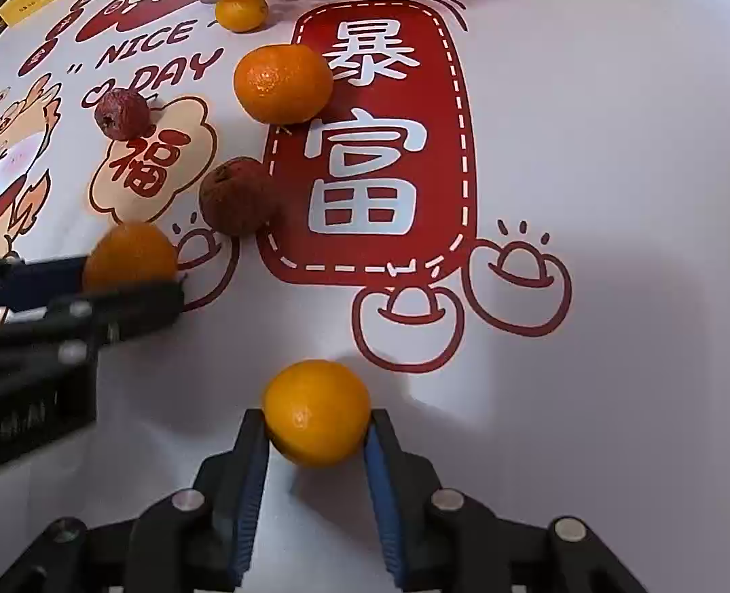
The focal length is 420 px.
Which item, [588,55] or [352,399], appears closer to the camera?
[352,399]

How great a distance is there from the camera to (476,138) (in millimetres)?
171

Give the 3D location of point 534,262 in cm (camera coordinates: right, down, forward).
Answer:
(6.4, -1.3, 14.7)

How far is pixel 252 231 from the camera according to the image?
15.8cm

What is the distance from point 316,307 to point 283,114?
86 millimetres

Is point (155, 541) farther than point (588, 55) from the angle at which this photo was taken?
No

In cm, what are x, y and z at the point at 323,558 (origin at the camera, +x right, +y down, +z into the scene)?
(-1.1, 8.5, 11.6)

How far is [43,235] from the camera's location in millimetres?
181

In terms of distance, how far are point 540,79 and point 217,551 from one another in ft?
0.78

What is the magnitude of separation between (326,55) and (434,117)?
0.08 meters

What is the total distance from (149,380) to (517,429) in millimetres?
137

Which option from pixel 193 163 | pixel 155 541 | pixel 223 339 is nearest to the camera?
pixel 155 541

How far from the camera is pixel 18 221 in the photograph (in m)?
0.19

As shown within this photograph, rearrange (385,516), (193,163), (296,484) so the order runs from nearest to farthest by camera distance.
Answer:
(385,516) < (296,484) < (193,163)

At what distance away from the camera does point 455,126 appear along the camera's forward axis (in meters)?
0.17

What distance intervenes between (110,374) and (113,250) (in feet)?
0.18

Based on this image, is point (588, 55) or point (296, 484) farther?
point (588, 55)

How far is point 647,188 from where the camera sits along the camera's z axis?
6.11 inches

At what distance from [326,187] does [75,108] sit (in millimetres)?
221

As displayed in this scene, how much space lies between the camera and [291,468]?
0.13 m

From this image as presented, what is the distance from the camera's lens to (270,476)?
128mm

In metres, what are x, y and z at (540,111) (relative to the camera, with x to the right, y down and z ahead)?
(0.088, -0.089, 0.175)

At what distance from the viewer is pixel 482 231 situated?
0.504 ft
